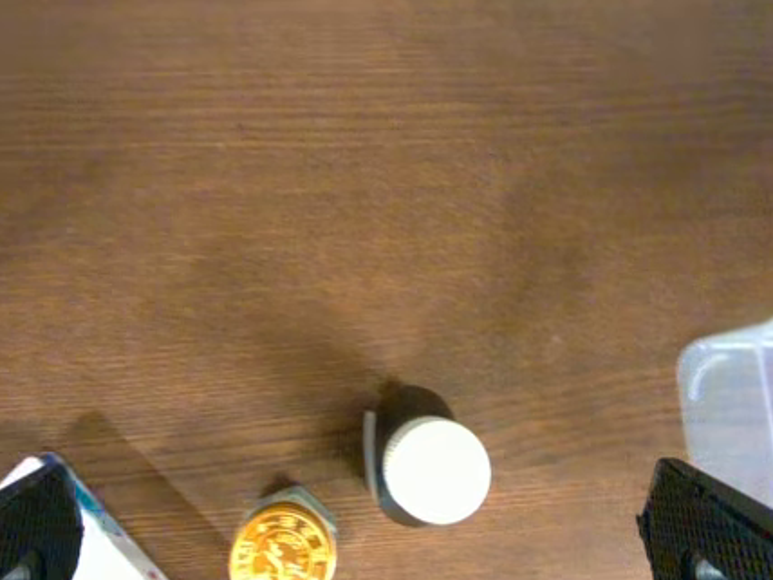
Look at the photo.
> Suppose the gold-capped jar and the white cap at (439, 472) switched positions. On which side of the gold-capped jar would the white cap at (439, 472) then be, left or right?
left
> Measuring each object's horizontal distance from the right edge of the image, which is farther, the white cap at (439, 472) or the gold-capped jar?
the gold-capped jar
